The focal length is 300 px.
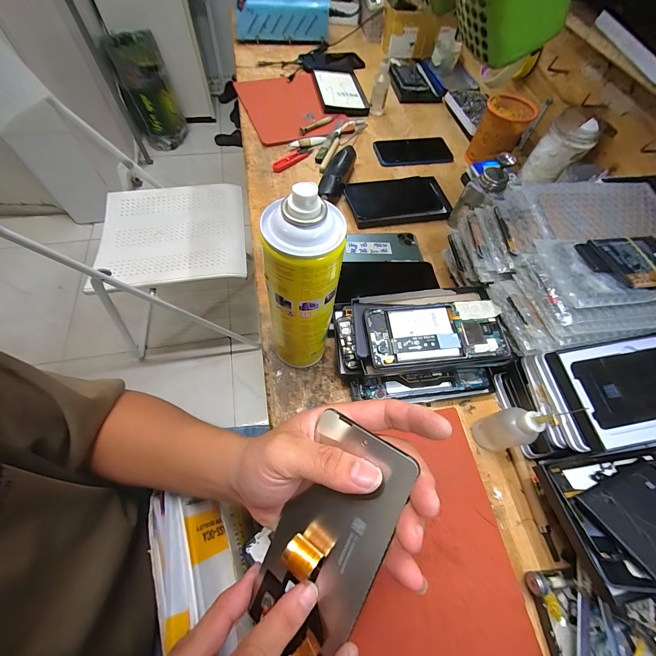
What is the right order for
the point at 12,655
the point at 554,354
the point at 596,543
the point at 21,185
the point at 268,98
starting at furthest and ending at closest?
the point at 21,185 > the point at 268,98 > the point at 554,354 > the point at 596,543 > the point at 12,655

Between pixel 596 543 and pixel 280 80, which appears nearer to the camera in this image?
pixel 596 543

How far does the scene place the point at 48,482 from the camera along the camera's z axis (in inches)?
9.67

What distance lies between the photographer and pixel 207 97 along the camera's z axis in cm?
187.4

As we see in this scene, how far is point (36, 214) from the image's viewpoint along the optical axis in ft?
4.04

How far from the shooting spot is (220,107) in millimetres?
1742

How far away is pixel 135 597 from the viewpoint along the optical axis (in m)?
0.32

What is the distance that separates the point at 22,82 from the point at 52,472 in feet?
2.86

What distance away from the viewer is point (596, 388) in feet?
0.97

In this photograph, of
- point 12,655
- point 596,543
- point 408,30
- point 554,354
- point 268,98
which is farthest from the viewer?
point 268,98

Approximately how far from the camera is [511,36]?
22.4cm

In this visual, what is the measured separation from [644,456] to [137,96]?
200.5 centimetres

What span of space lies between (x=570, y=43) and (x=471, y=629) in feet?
2.64

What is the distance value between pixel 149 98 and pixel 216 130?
1.043 feet

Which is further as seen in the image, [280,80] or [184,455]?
[280,80]

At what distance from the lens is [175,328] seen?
43.44 inches

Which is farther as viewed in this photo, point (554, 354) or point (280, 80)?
point (280, 80)

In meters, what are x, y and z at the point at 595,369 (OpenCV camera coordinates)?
(0.272, 0.042, 0.302)

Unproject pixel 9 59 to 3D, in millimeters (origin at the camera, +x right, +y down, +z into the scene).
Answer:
(-660, -557, 617)

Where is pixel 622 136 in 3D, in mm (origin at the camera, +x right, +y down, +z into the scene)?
(431, -280, 436)

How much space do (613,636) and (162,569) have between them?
41.8 centimetres

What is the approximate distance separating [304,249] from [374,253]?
0.913 ft

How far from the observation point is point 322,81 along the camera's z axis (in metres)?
0.67
